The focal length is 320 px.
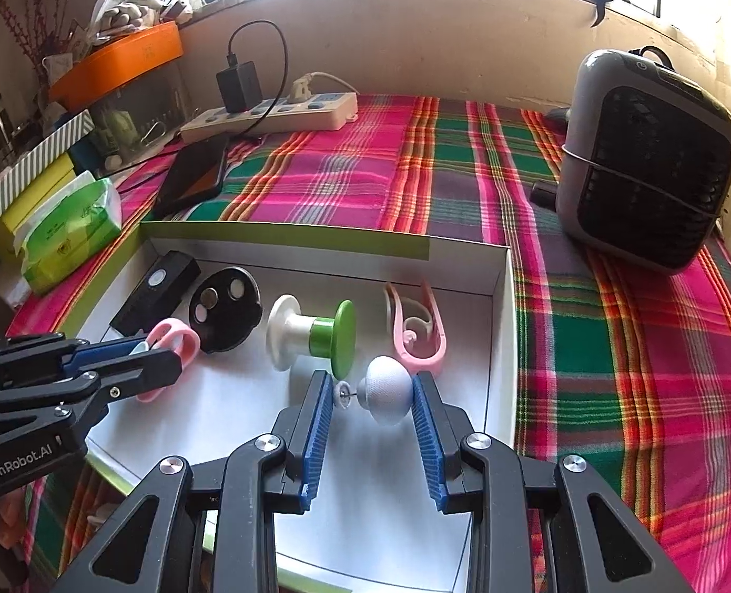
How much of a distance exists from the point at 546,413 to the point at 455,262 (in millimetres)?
83

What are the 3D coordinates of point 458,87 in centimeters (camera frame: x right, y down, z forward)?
(13.6, -30.6, 38.9)

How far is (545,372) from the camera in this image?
0.435ft

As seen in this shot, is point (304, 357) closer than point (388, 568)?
No

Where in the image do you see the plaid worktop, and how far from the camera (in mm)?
[634,341], 133 mm

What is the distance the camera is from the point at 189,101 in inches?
18.37

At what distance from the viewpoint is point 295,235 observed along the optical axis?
0.165 meters

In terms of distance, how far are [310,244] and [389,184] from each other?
0.103m

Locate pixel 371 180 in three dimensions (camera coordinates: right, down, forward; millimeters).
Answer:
(5, -90, 241)

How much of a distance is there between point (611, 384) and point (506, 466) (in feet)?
0.340

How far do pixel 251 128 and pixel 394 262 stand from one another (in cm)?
30.3

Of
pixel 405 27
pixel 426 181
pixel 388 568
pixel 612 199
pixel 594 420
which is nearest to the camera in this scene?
pixel 388 568

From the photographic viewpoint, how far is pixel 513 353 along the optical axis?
0.342ft

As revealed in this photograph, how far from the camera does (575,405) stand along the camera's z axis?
0.392 feet

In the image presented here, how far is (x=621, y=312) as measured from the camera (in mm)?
145

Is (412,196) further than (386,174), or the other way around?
(386,174)

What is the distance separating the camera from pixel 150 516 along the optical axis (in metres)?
0.048

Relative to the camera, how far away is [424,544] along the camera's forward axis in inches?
3.66
